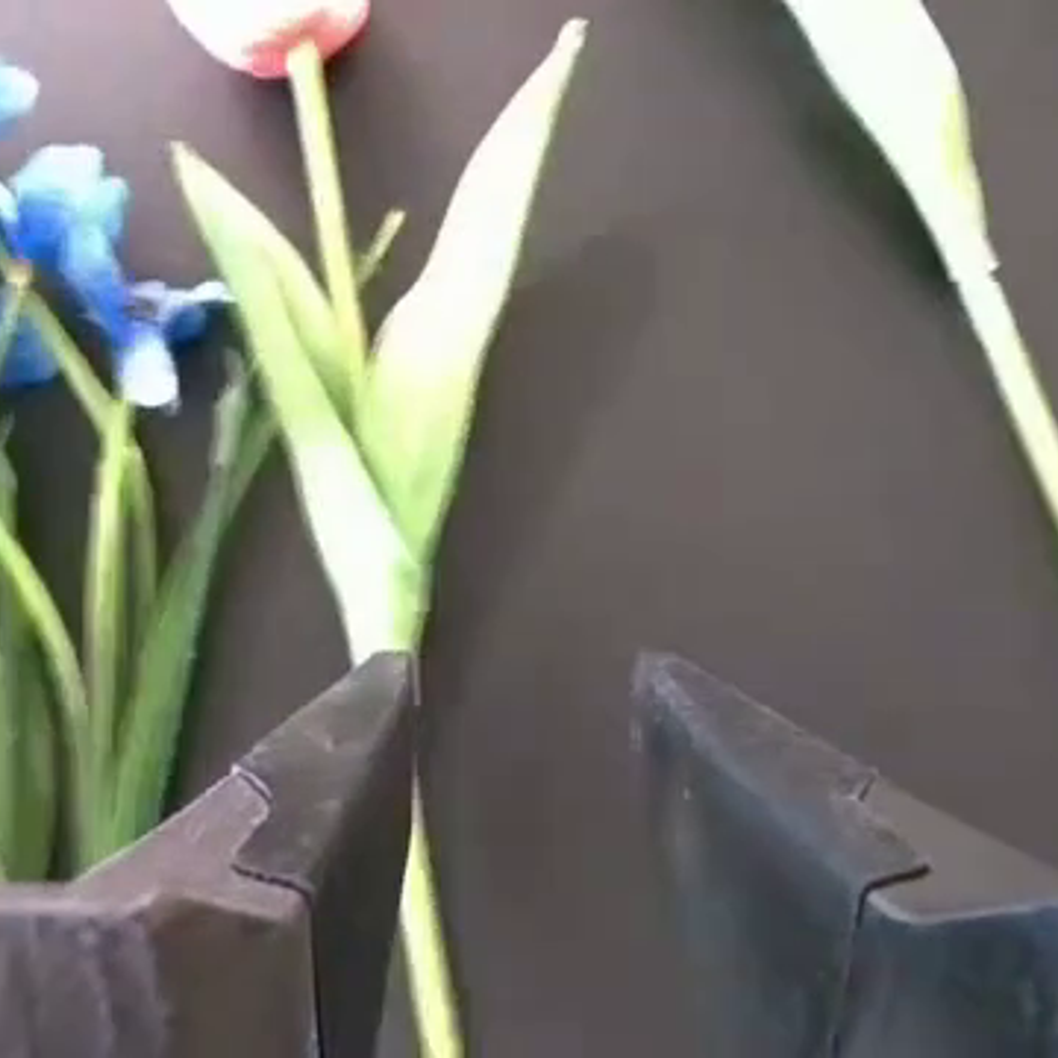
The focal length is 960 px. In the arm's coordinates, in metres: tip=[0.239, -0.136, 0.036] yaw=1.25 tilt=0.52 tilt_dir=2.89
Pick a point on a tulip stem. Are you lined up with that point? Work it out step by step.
Tulip stem: pixel (307, 63)
Where the gripper would land: (522, 702)
Gap right in the picture ~ -0.036 m
Gap up in the picture ~ 0.107 m
Picture right, in the arm's axes = (cos(yaw), sin(yaw)) = (cos(1.25), sin(1.25)) = (0.315, 0.949)
Picture up, in the arm's axes = (-sin(yaw), cos(yaw)) = (-0.949, 0.315)
Move = gap right * picture right + gap up * picture up = -0.036 * (0.315, 0.949) + 0.107 * (-0.949, 0.315) = (-0.113, 0.000) m
Goal = tip + move = (0.239, -0.136) + (-0.113, 0.000) = (0.126, -0.136) m
Length of the move = sqrt((-0.113)**2 + 0.000**2) = 0.113 m
Lined up (within 0.02 m)? 0.113 >= 0.02, so no
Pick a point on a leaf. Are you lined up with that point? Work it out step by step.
Leaf: pixel (436, 327)
Where the gripper would land: (522, 702)
Gap right in the picture ~ -0.013 m
Gap up in the picture ~ 0.058 m
Picture right, in the arm's axes = (cos(yaw), sin(yaw)) = (cos(1.25), sin(1.25)) = (0.315, 0.949)
Picture up, in the arm's axes = (-sin(yaw), cos(yaw)) = (-0.949, 0.315)
Move = gap right * picture right + gap up * picture up = -0.013 * (0.315, 0.949) + 0.058 * (-0.949, 0.315) = (-0.059, 0.006) m
Goal = tip + move = (0.239, -0.136) + (-0.059, 0.006) = (0.180, -0.130) m
Length of the move = sqrt((-0.059)**2 + 0.006**2) = 0.059 m
Lined up (within 0.02 m)? 0.059 >= 0.02, so no
